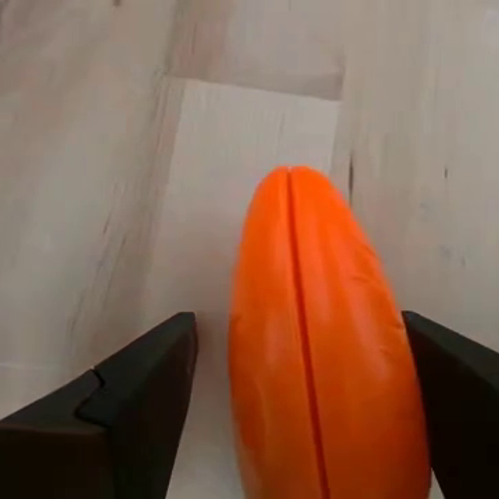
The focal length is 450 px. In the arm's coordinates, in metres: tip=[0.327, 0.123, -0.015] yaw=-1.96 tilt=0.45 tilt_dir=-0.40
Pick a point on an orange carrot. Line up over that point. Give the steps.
Orange carrot: pixel (320, 348)
Spot straight below the gripper: (302, 330)
Error right in the image ≈ 0.001 m
Error up in the image ≈ -0.001 m
Image right, in the arm's axes = (cos(yaw), sin(yaw)) = (cos(-1.96), sin(-1.96)) = (-0.379, -0.925)
Image up, in the arm's axes = (-sin(yaw), cos(yaw)) = (0.925, -0.379)
Move = error right · image right + error up · image up = 0.001 · (-0.379, -0.925) + (-0.001) · (0.925, -0.379) = (-0.001, -0.001) m
Goal = tip + move = (0.327, 0.123) + (-0.001, -0.001) = (0.326, 0.122) m
Distance to move = √((-0.001)² + (-0.001)²) = 0.001 m
Lined up to begin with (within 0.02 m)? 0.001 < 0.02, so yes
